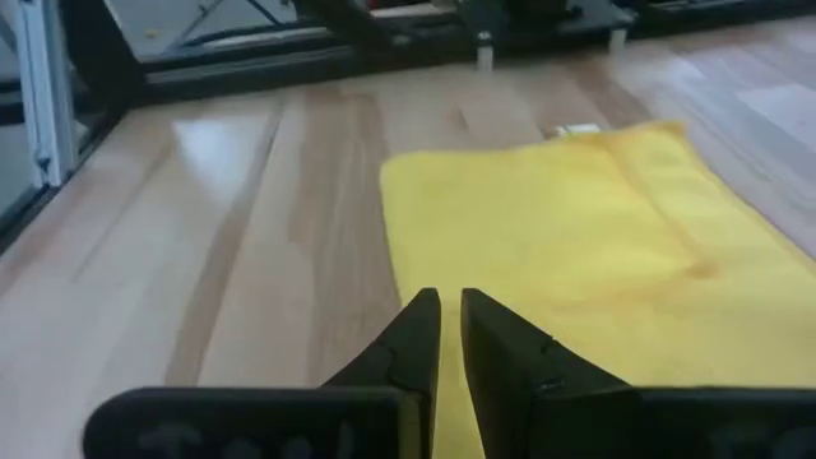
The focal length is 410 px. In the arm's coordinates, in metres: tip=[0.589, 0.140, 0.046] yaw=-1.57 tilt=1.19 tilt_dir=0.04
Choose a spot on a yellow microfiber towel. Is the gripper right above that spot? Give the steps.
Yellow microfiber towel: at (590, 225)
Spot straight below the gripper: (451, 397)
Offset right in the picture ≈ 0.074 m
Offset up in the picture ≈ 0.081 m
Picture right, in the arm's axes = (cos(yaw), sin(yaw)) = (cos(-1.57), sin(-1.57)) = (0.001, -1.000)
Picture up, in the arm's axes = (-sin(yaw), cos(yaw)) = (1.000, 0.001)
Move = offset right * picture right + offset up * picture up = 0.074 * (0.001, -1.000) + 0.081 * (1.000, 0.001) = (0.081, -0.074) m
Target = tip + move = (0.589, 0.140) + (0.081, -0.074) = (0.670, 0.066) m
Length of the move = sqrt(0.081^2 + (-0.074)^2) = 0.110 m
Lined up (within 0.02 m)? 0.110 >= 0.02, so no
